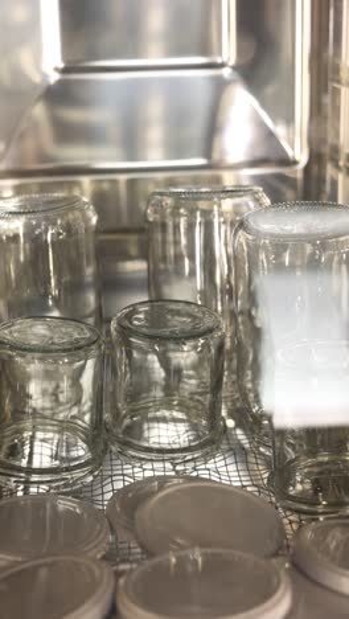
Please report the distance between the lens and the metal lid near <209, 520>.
It's roughly 29.5 inches from the lens.
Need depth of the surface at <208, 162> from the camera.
Its depth is about 40.1 inches.
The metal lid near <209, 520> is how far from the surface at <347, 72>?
The distance is about 14.2 inches.
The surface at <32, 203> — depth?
I'd say 38.1 inches.
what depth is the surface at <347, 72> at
It's roughly 38.4 inches from the lens.
